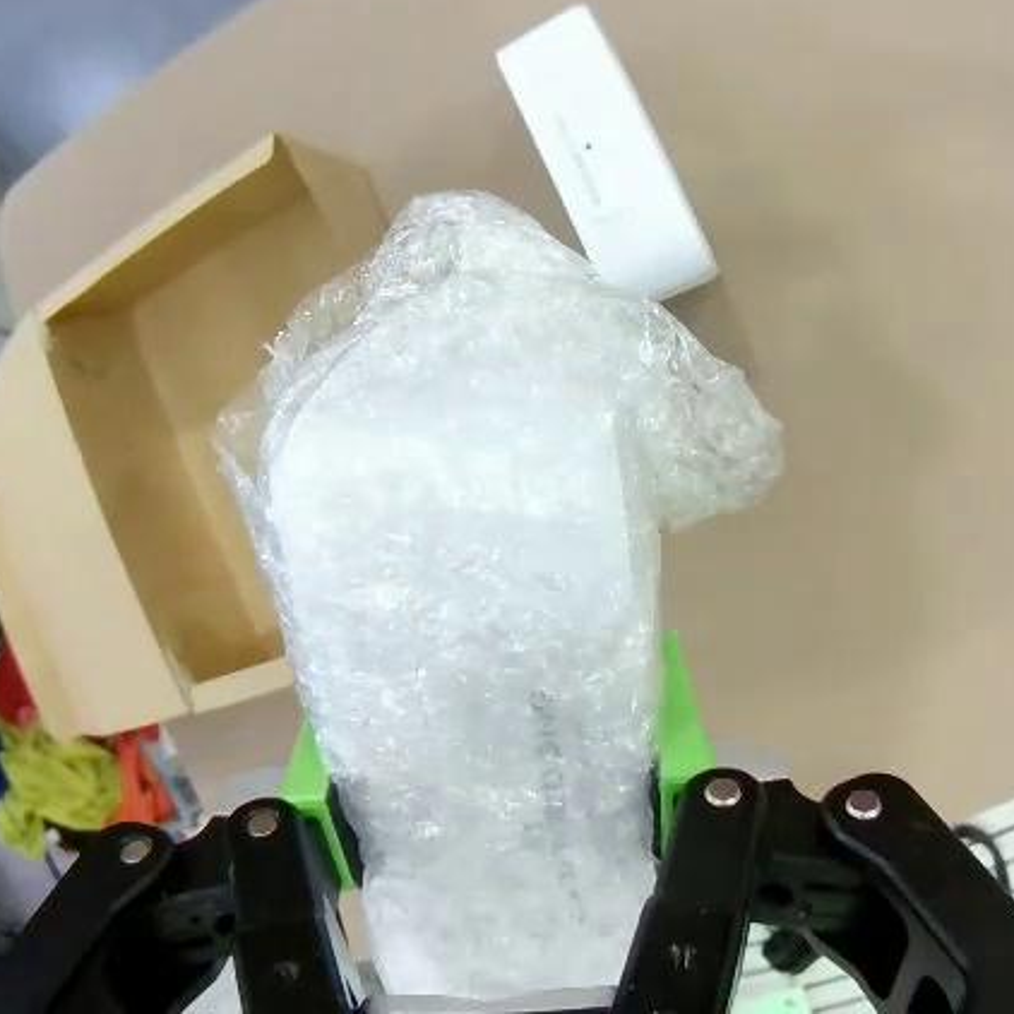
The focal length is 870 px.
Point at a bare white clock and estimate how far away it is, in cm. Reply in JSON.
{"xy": [606, 150], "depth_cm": 35.8}
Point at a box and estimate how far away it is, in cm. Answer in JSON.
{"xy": [128, 474], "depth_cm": 47.3}
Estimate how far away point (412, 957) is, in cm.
13.4
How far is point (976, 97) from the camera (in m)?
0.369
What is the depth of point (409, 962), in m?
0.135
